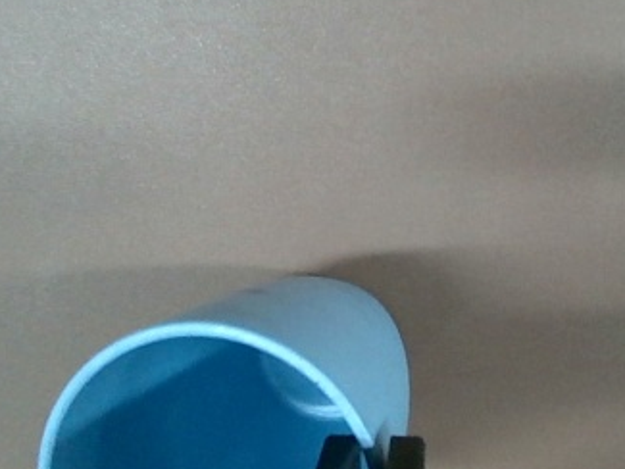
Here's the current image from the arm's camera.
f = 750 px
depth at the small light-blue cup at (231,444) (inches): 8.9
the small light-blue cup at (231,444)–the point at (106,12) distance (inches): 5.6
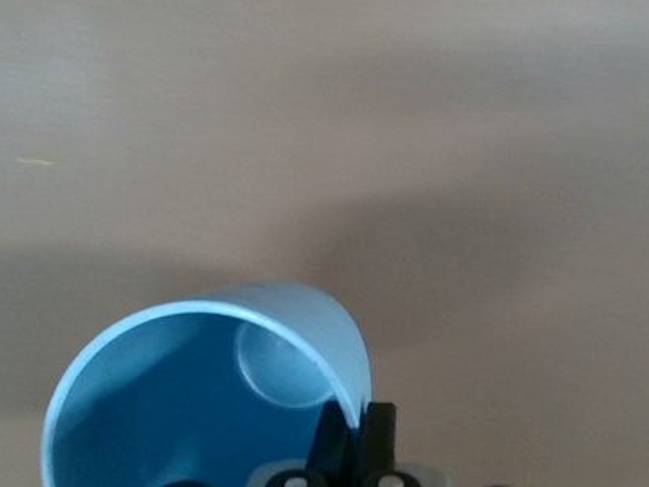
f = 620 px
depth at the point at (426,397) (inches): 13.2
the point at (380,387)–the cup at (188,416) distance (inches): 5.8
